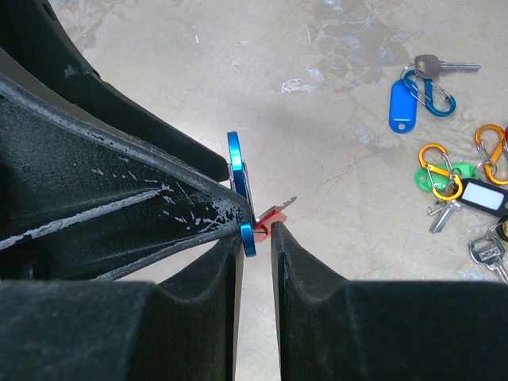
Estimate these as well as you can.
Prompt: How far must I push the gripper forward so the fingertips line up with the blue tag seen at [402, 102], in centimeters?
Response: 15.2

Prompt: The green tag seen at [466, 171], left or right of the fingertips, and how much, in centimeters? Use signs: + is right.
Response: 17.5

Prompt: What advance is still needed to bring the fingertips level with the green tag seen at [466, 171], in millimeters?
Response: 96

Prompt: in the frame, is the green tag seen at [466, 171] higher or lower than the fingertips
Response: higher

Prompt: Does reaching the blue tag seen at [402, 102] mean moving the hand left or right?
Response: right

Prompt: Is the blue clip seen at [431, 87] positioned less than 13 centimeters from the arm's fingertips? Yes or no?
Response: no

